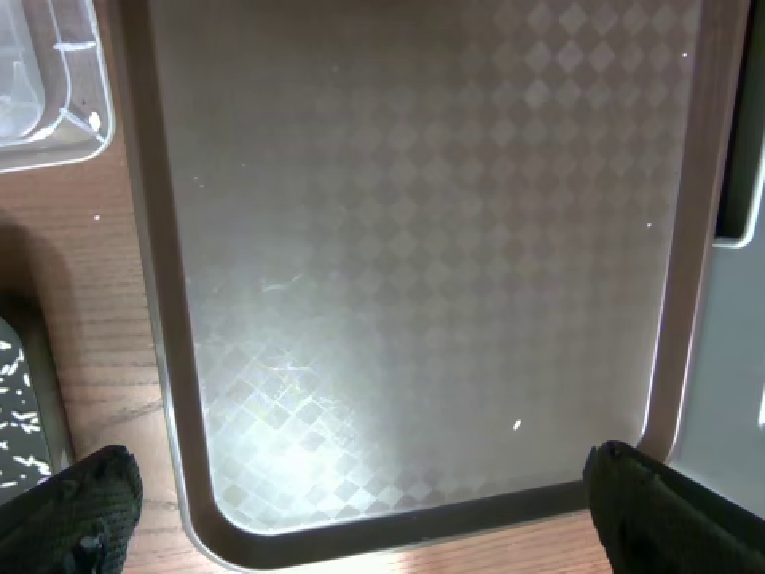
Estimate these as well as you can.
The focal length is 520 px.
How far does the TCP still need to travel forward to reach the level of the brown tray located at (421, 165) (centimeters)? Around 18.6 centimeters
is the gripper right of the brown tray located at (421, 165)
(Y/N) N
